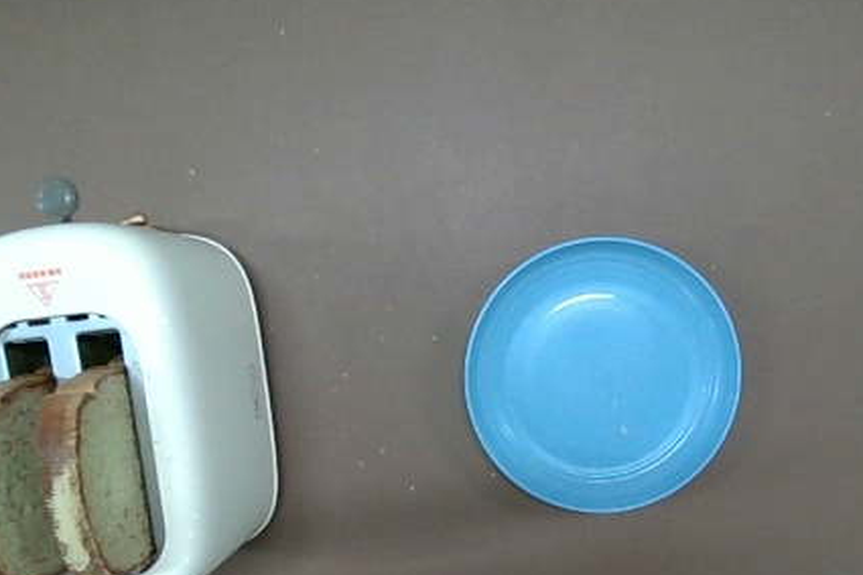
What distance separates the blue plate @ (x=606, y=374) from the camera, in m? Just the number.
0.58

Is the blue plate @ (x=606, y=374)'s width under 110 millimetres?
no

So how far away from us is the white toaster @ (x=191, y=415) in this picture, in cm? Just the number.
45

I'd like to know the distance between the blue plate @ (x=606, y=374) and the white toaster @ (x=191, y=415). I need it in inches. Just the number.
11

